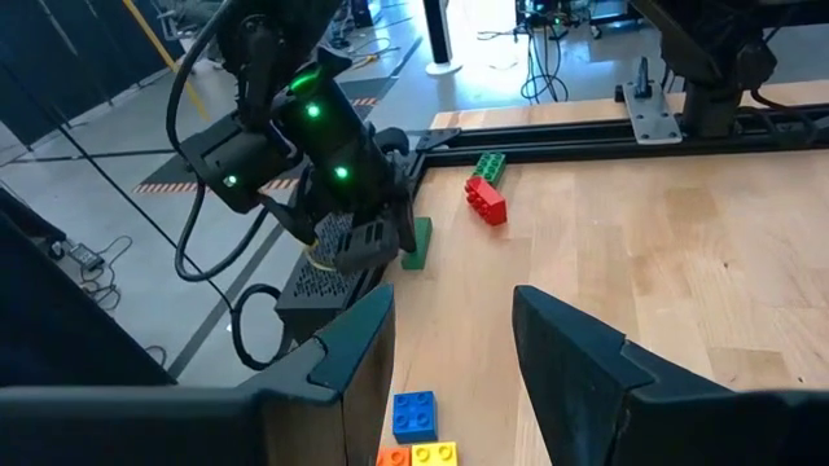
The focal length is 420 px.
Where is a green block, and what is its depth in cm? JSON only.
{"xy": [412, 263], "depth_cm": 46.3}
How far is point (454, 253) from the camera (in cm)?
47.2
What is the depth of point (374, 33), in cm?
453.8
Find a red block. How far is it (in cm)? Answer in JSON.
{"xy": [485, 199], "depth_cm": 48.4}
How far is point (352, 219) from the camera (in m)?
0.388
